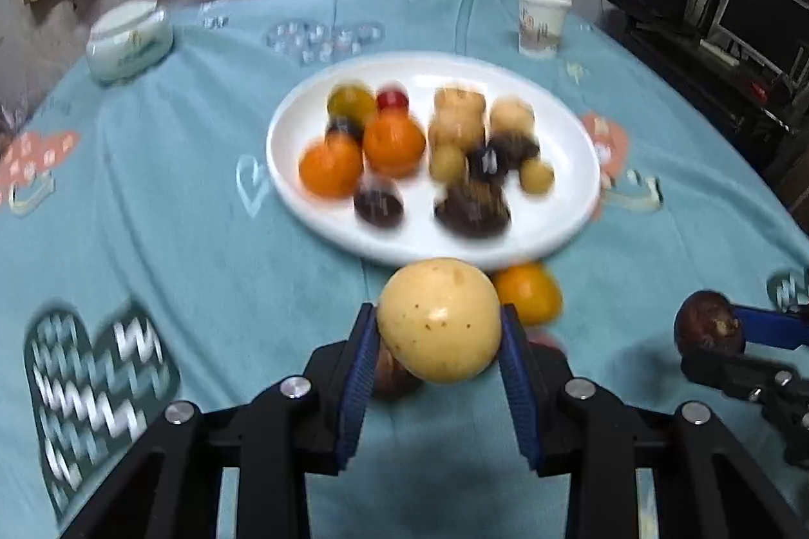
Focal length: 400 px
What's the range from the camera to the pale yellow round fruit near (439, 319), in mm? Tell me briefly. In camera coordinates, the pale yellow round fruit near (439, 319) has a depth of 97 mm.
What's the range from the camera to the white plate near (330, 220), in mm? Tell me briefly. In camera coordinates, the white plate near (330, 220) has a depth of 219 mm.
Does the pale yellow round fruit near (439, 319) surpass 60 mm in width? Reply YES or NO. NO
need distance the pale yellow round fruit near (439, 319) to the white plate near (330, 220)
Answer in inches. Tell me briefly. The pale yellow round fruit near (439, 319) and the white plate near (330, 220) are 5.4 in apart.
